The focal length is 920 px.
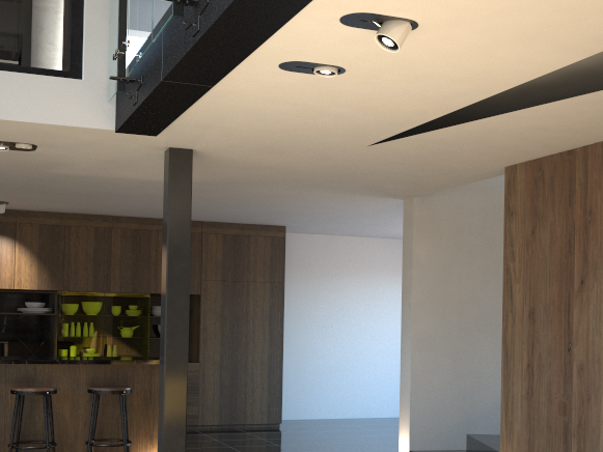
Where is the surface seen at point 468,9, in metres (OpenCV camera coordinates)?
(0.67, -0.86, 3.76)

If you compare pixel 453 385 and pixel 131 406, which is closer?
pixel 131 406

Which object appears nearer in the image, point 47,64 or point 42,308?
point 42,308

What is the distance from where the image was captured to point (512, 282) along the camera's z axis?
717cm

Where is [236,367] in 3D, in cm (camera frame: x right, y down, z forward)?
(-86, 185, 1194)

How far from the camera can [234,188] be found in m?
8.92

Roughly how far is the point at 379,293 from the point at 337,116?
27.0 ft

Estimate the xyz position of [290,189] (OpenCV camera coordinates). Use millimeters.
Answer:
(-109, -349, 8907)

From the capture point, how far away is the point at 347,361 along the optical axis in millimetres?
13445

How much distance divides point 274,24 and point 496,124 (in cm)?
233

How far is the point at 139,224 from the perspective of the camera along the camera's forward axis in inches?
459

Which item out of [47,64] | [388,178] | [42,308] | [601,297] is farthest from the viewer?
[47,64]

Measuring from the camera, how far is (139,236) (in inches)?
459

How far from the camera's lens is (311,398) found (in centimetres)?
1320

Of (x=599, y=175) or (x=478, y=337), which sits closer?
(x=599, y=175)

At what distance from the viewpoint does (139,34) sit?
5268mm

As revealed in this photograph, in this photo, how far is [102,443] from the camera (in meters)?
8.45

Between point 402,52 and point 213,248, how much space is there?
7853 mm

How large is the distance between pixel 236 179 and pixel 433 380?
285 cm

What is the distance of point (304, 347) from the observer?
43.4 ft

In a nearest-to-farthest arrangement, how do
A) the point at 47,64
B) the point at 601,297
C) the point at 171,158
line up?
the point at 601,297 → the point at 171,158 → the point at 47,64

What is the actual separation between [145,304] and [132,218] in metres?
1.18

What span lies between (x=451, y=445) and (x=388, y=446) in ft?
4.74
